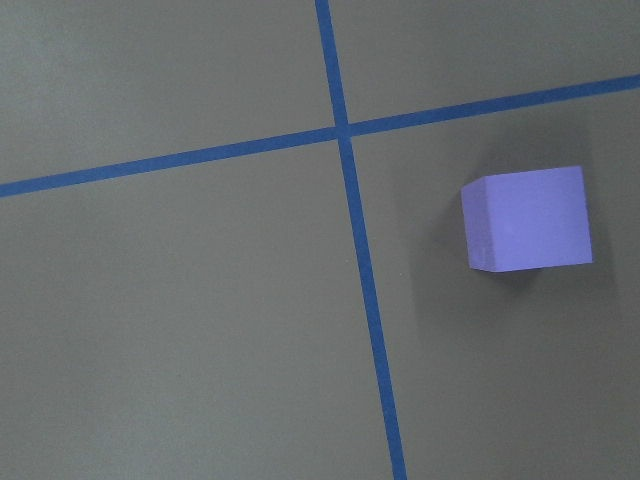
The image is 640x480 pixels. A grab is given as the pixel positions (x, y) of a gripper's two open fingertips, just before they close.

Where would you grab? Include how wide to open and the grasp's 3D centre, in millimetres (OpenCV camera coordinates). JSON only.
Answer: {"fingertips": [[510, 154], [519, 287]], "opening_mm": 90, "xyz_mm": [131, -14, 312]}

